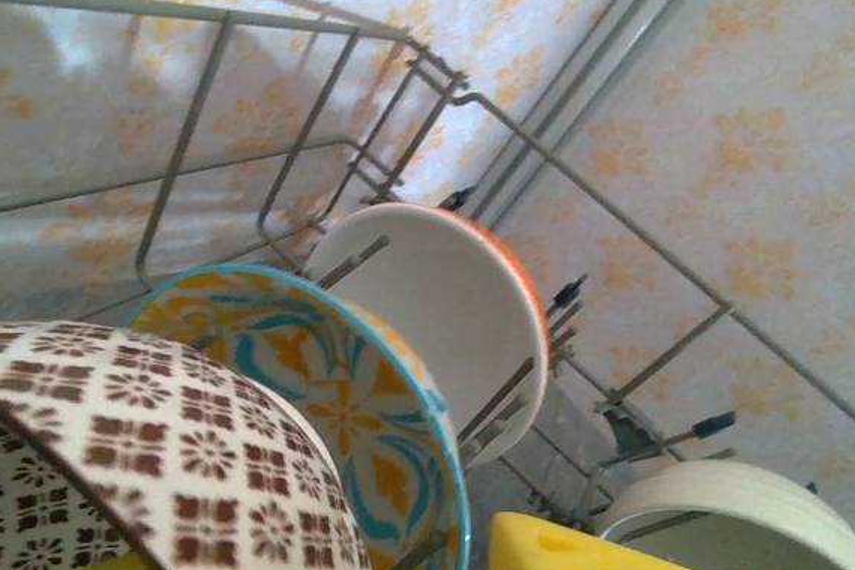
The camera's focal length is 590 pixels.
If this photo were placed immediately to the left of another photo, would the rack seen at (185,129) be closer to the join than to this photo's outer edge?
no
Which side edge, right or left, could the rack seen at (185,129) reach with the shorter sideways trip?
left
